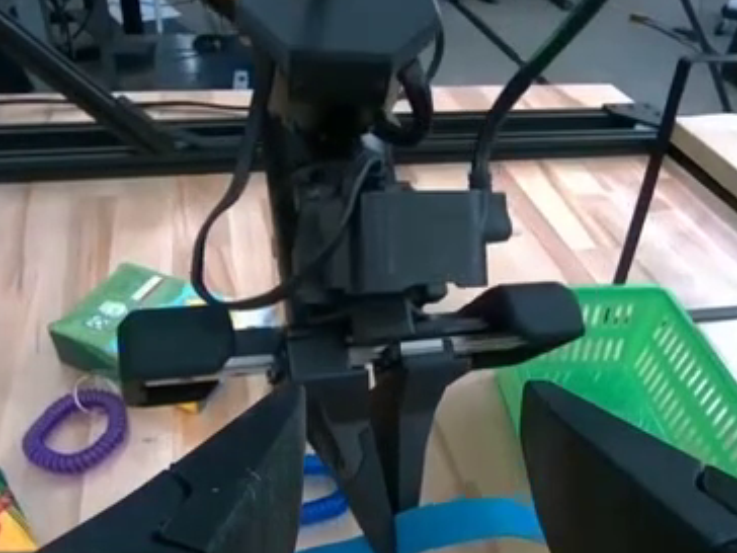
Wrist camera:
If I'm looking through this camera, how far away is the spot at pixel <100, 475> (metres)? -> Around 0.330 m.
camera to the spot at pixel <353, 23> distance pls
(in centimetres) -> Close to 21.2 cm.
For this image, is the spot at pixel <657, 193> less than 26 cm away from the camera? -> nope
